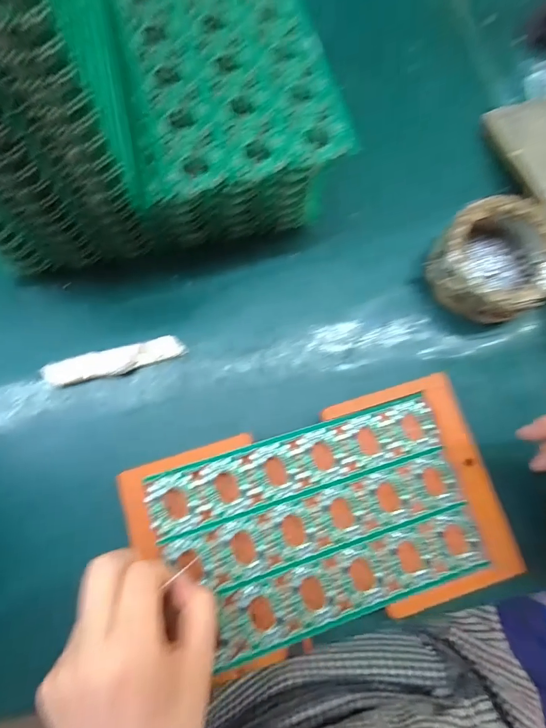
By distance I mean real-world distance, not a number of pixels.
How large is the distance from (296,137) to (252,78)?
51 mm

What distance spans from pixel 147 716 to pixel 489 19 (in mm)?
576

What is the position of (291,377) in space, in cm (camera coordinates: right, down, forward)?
(1.4, 1.0, 30.6)

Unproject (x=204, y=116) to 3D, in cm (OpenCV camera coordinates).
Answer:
(-4.3, -15.4, 25.1)

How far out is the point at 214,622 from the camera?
0.225 metres

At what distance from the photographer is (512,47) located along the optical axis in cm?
35.9

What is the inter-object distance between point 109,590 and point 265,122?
282mm

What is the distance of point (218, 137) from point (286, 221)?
0.087 m

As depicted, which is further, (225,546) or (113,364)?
(113,364)

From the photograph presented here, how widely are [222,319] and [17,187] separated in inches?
6.03

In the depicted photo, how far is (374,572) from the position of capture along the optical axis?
26.1 cm

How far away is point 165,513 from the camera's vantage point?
259mm

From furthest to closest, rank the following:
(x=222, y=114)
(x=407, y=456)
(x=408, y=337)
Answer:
1. (x=408, y=337)
2. (x=407, y=456)
3. (x=222, y=114)

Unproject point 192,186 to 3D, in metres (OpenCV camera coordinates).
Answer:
(-0.049, -0.107, 0.242)

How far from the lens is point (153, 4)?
0.266 metres

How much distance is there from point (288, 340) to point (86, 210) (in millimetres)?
165

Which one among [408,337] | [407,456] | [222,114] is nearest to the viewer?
[222,114]

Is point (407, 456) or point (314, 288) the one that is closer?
point (407, 456)

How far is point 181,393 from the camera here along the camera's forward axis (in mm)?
302

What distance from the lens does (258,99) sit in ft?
0.836

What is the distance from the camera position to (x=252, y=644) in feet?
0.798

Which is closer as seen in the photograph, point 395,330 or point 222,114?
point 222,114

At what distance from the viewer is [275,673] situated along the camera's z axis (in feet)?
1.039
